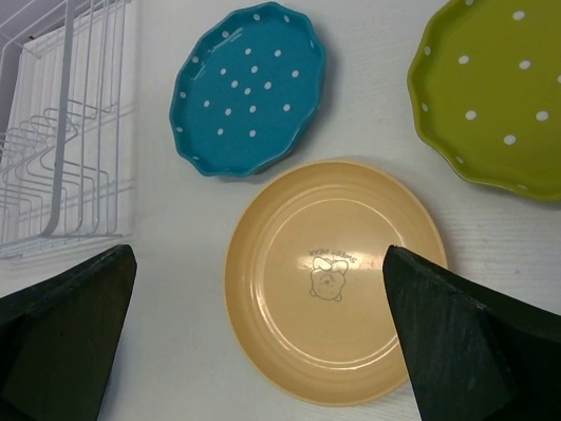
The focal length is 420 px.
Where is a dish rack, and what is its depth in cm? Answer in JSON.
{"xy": [29, 182], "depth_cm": 61.6}
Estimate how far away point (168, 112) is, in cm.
52.6
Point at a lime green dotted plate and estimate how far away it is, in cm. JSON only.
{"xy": [503, 78], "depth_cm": 31.4}
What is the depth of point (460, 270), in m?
0.310
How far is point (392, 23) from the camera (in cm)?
38.3
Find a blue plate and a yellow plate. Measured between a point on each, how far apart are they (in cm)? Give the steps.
Blue plate: pixel (246, 94), depth ~ 45.0 cm
Yellow plate: pixel (307, 308), depth ~ 36.7 cm
Difference across the image ~ 21.5 cm
Depth difference = 45.0 - 36.7 = 8.3 cm
Straight-line distance = sqrt(difference across the image**2 + depth difference**2) = sqrt(21.5**2 + 8.3**2) = 23.0 cm
